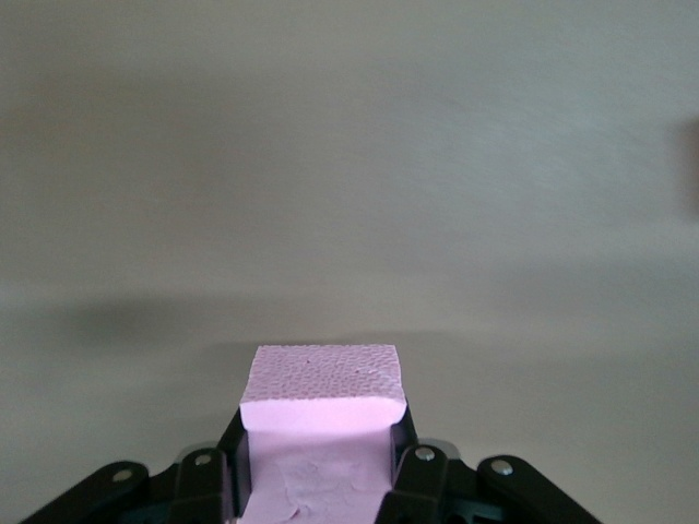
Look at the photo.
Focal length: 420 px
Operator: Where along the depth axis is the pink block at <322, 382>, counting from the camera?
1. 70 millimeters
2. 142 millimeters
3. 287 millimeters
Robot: 2
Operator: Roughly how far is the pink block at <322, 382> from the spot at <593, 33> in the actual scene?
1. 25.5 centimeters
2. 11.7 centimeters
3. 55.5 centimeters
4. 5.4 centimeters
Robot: 1
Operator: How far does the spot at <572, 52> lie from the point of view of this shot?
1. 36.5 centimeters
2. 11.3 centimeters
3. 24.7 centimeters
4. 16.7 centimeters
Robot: 3
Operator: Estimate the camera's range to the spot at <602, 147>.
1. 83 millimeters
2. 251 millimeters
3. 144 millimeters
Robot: 2
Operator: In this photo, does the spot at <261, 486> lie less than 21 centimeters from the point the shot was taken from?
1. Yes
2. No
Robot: 1
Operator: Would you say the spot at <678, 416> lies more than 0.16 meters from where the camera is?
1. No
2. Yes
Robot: 2
